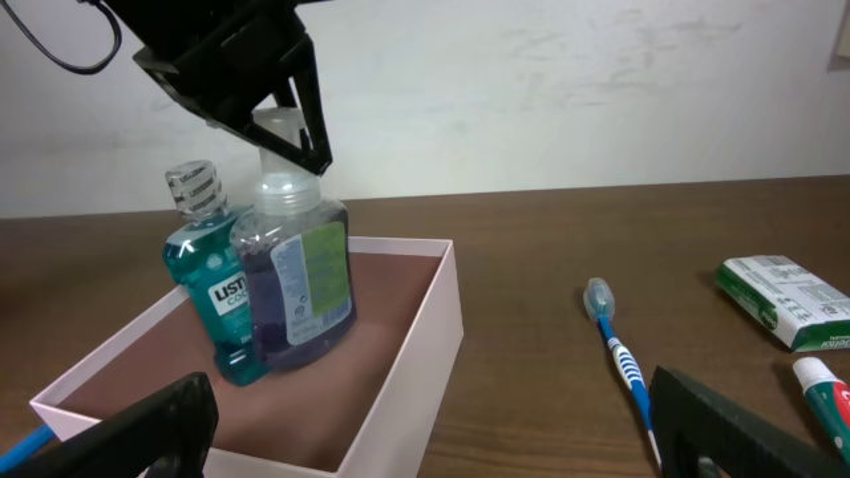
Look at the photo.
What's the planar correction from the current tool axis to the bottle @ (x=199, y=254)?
left: 151mm and down: 60mm
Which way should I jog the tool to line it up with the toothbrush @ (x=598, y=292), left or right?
right
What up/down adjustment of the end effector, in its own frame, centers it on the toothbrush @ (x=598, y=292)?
down: 120mm
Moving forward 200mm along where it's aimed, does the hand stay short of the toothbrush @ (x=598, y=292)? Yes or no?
yes
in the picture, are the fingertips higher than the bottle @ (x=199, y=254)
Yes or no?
no
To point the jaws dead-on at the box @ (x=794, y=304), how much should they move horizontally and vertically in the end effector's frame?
right: 266mm and down: 99mm
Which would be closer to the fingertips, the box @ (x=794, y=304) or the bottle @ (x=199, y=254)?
the bottle
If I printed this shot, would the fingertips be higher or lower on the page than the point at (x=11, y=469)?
higher
